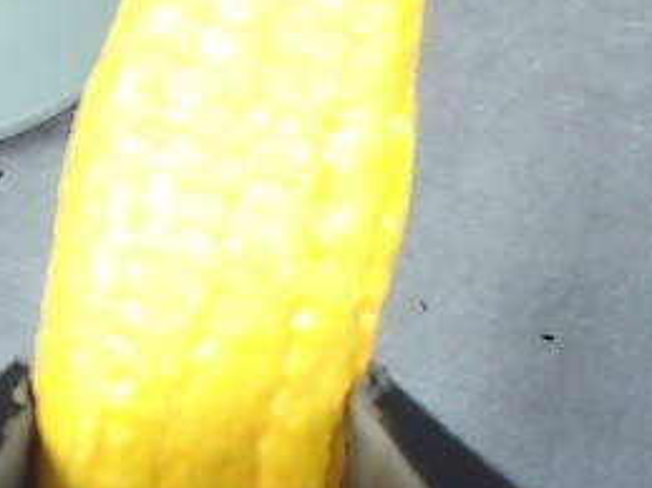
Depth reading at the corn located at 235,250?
4.3 inches
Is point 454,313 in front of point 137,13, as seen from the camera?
No
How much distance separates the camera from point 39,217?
19.2 inches
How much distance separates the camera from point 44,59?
17.8 inches
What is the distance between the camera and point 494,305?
19.6 inches
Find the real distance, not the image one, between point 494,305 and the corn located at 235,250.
15.7 inches
